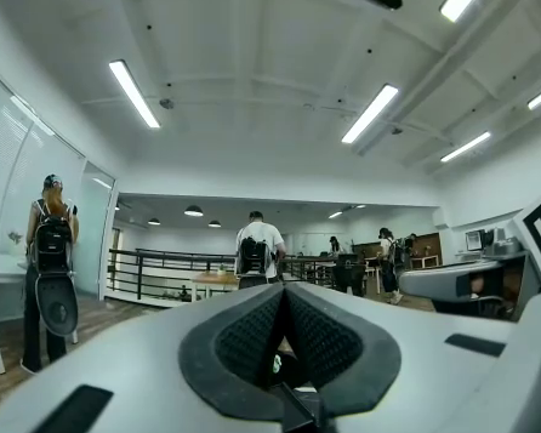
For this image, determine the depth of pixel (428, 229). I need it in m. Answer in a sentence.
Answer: Pixel (428, 229) sits about 4.63 m away.
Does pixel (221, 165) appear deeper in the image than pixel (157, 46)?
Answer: Yes
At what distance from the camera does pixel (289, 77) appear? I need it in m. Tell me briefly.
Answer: Estimated at 2.41 m.
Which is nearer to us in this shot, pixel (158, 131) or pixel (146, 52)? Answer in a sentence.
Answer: The nearer one is pixel (146, 52).
